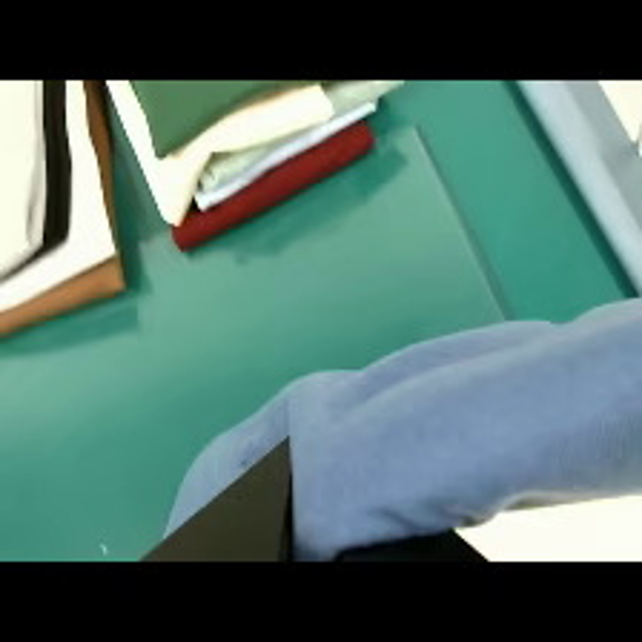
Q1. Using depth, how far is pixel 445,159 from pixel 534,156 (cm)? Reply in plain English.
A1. From pixel 445,159 to pixel 534,156 it is 6.6 centimeters.

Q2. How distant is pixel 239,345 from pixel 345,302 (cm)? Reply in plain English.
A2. The 3D distance between pixel 345,302 and pixel 239,345 comes to 8.7 centimeters.

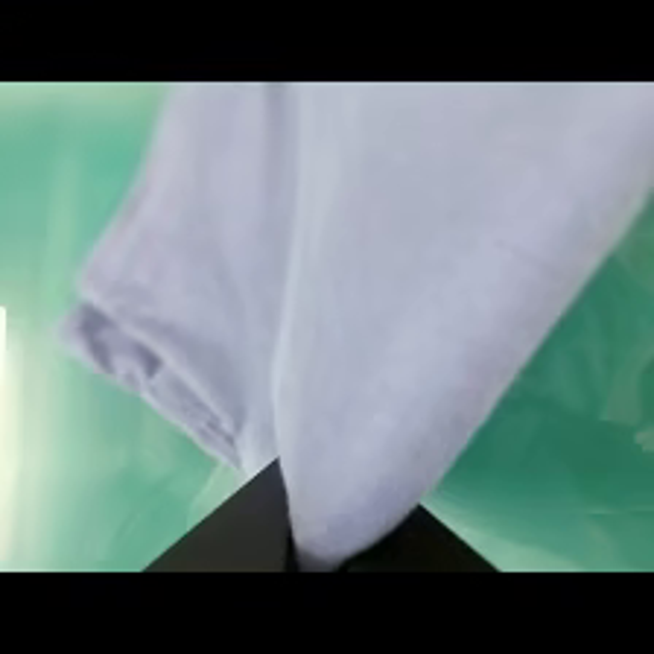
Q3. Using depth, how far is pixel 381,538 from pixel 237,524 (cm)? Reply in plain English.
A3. From pixel 381,538 to pixel 237,524 it is 2.6 centimeters.

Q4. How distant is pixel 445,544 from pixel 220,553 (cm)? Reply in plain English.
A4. The 3D distance between pixel 220,553 and pixel 445,544 comes to 3.8 centimeters.

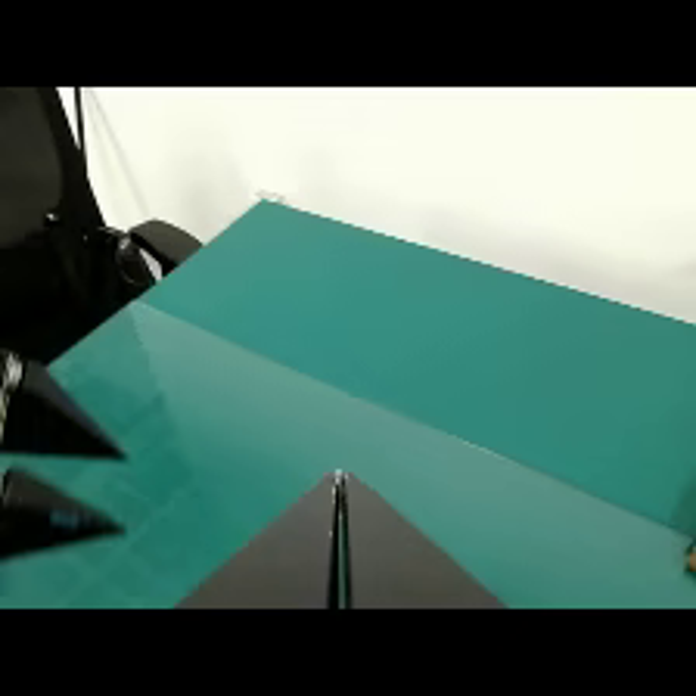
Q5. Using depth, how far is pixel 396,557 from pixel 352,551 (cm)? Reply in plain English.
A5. From pixel 396,557 to pixel 352,551 it is 1.4 centimeters.

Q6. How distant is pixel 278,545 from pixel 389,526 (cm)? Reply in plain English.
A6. The 3D distance between pixel 389,526 and pixel 278,545 comes to 2.2 centimeters.

